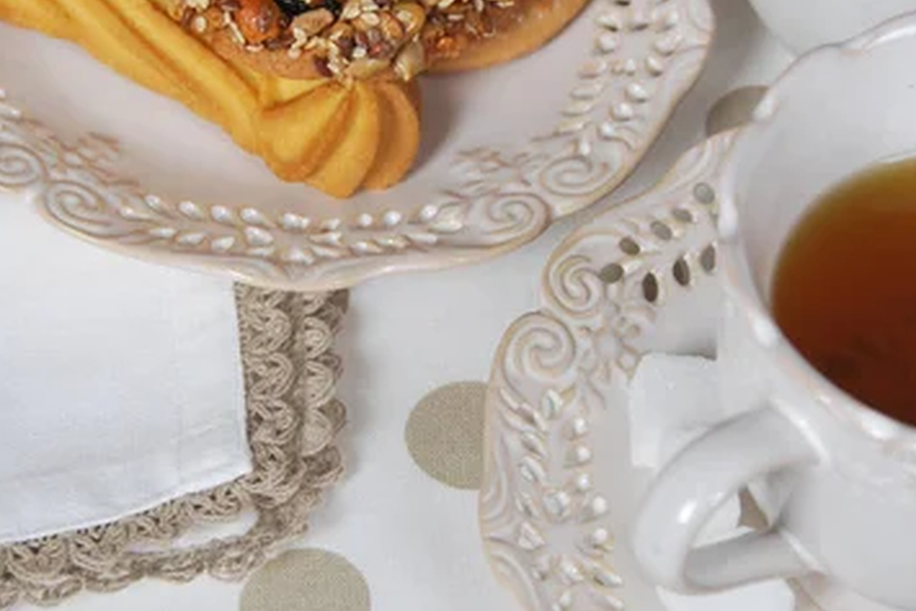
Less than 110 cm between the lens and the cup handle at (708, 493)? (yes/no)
Yes.
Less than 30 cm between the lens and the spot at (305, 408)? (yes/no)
No.
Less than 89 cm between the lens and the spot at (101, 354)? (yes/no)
Yes.
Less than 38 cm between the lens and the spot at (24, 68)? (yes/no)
No.
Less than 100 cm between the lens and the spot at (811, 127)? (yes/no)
Yes.
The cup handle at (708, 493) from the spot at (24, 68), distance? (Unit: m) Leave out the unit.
0.236
